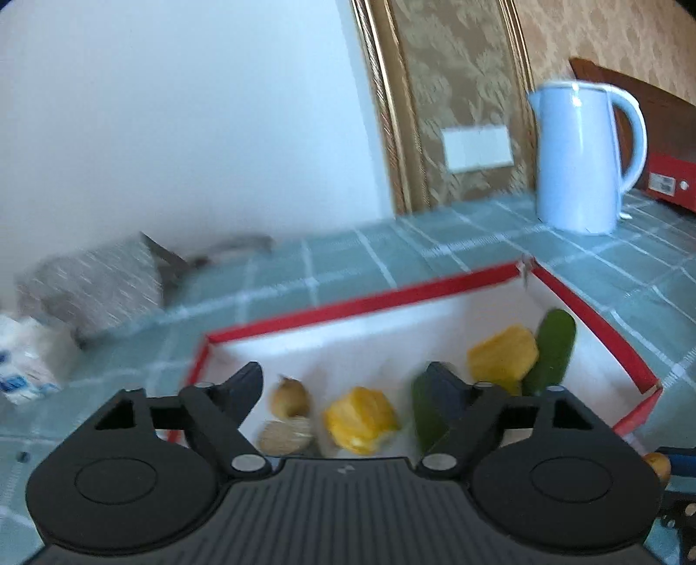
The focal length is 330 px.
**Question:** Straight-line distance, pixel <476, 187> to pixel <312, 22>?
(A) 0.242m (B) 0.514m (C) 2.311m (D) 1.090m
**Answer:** (B) 0.514m

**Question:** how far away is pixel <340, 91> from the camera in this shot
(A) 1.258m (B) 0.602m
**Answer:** (B) 0.602m

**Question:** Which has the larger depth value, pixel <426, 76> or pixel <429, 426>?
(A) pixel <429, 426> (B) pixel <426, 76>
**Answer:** (B) pixel <426, 76>

